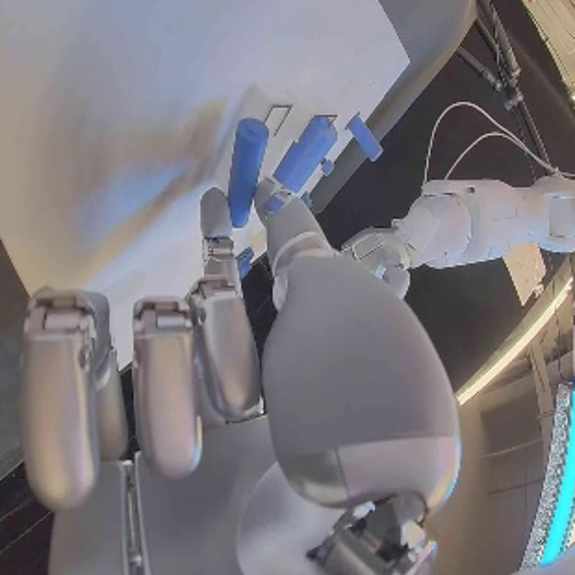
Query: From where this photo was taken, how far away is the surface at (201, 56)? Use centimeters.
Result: Maybe 6.6 cm.
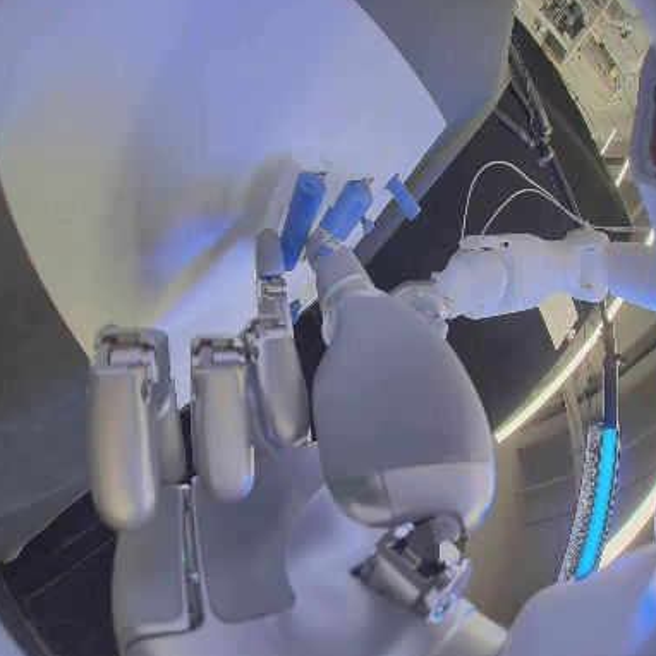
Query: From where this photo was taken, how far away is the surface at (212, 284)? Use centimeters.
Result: Maybe 13.0 cm.
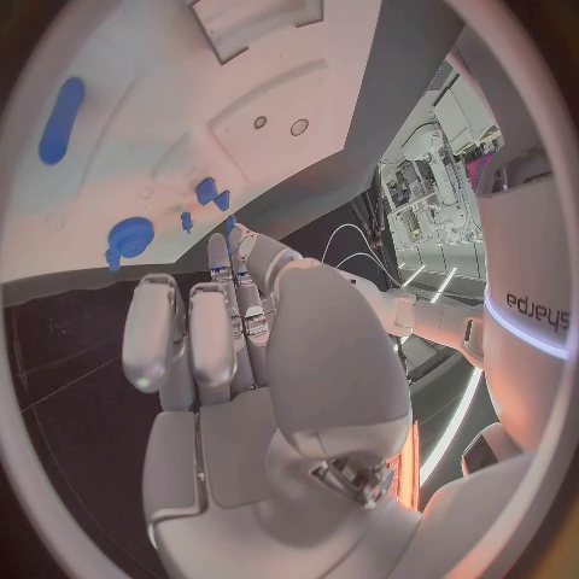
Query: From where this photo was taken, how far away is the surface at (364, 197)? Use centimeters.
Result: Maybe 63.5 cm.
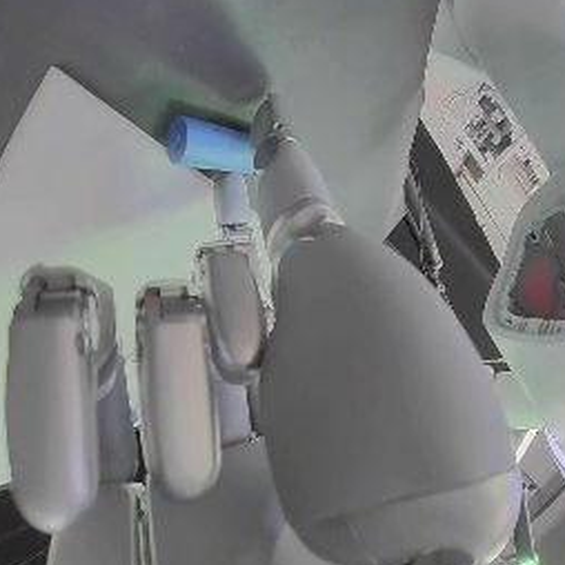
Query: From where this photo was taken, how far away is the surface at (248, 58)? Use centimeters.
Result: Maybe 9.1 cm.
